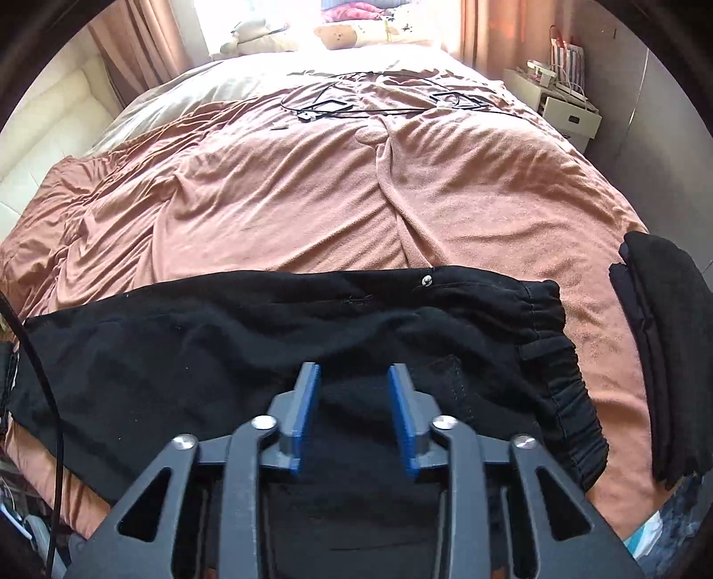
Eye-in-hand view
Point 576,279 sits 26 cm from the camera.
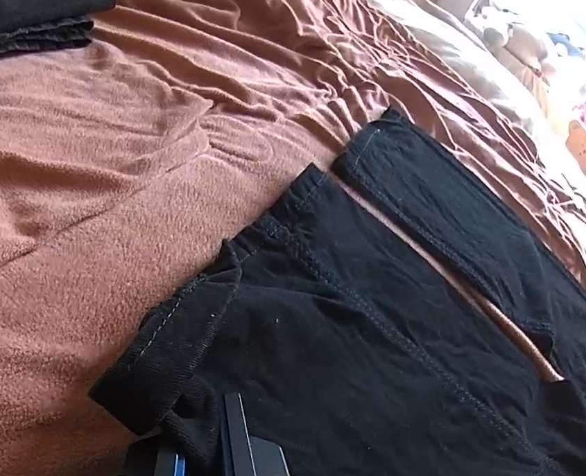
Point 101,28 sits 32 cm from the camera.
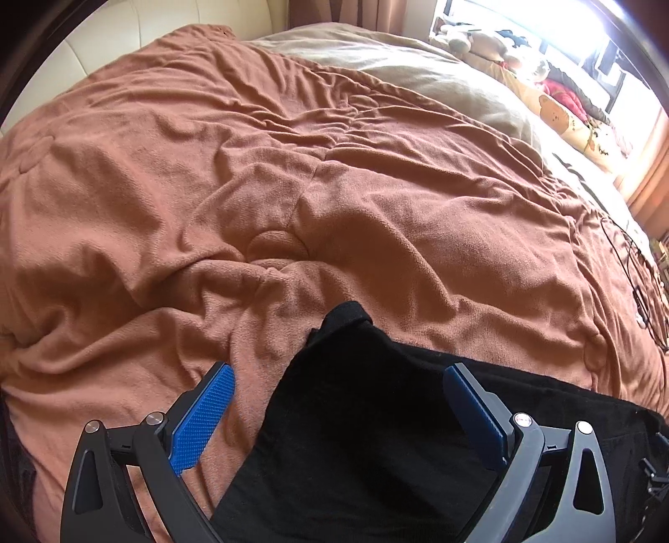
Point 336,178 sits 24 cm from the camera.
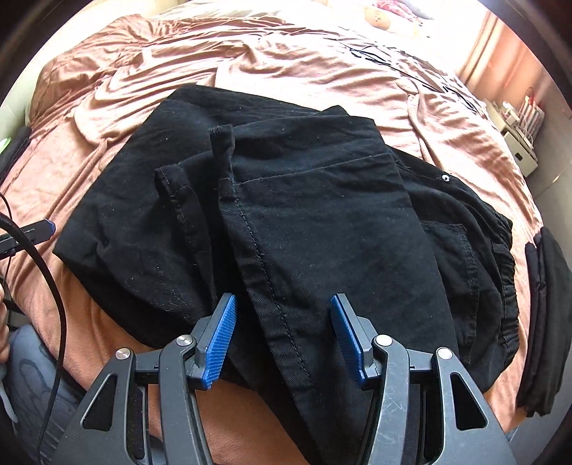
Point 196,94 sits 19 cm from the camera.
